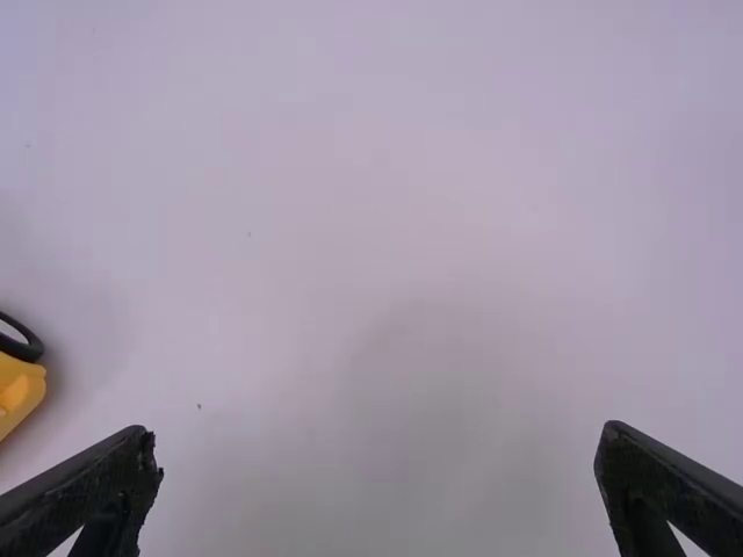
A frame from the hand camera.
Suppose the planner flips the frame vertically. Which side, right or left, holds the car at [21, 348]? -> left
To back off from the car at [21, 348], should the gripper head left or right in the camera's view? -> right
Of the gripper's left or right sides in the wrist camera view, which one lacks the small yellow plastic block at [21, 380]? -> right
